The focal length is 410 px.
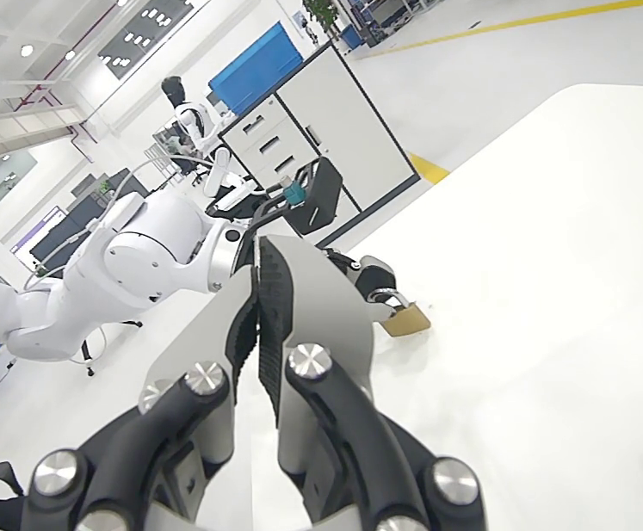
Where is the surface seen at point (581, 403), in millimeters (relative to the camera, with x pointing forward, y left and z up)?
(302, -172, -91)

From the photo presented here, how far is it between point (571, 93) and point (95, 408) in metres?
3.474

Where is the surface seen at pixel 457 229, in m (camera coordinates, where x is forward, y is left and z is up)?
(0.538, -0.164, 0.044)

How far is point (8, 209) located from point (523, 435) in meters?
7.004

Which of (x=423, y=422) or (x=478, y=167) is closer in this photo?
(x=423, y=422)

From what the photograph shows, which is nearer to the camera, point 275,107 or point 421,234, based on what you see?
point 421,234

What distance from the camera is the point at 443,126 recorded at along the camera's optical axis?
3.003 meters

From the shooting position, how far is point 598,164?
460mm

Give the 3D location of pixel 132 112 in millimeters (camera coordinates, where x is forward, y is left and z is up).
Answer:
(5878, 2843, 2384)

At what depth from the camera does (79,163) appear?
5613 millimetres

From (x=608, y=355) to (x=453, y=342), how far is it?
0.120 metres

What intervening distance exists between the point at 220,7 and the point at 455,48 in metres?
3.830

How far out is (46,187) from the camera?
17.994 ft

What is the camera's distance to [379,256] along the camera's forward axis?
60.9 cm

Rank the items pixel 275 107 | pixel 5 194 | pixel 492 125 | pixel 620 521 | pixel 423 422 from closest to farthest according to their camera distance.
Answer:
1. pixel 620 521
2. pixel 423 422
3. pixel 275 107
4. pixel 492 125
5. pixel 5 194

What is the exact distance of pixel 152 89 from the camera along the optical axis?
592.4 centimetres

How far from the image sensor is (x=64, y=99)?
18.910 feet

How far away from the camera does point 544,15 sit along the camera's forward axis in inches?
132.12

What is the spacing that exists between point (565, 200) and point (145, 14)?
7241 mm

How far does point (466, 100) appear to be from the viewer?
3.115m

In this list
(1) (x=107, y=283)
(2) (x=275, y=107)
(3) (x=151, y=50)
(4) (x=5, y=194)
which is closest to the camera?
(1) (x=107, y=283)

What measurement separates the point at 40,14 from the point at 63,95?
1.228m

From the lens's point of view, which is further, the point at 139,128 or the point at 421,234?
the point at 139,128
